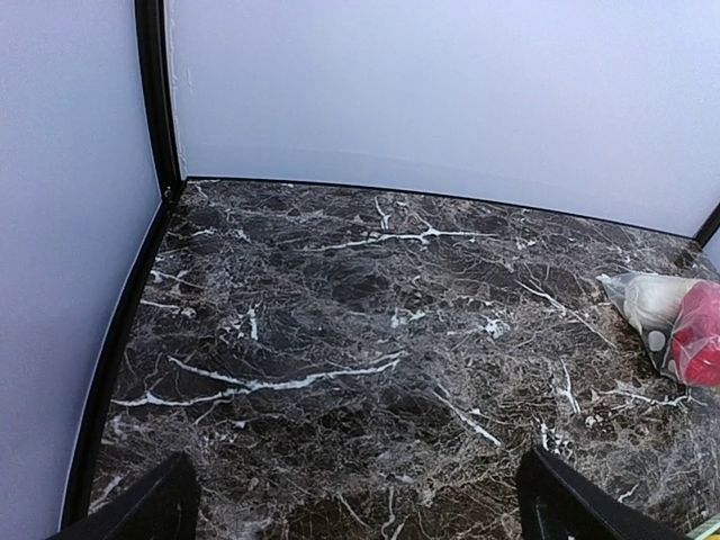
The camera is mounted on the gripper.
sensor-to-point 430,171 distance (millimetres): 579
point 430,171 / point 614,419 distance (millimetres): 437
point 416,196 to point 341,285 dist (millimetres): 221
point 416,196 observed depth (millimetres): 574
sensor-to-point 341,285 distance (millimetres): 434
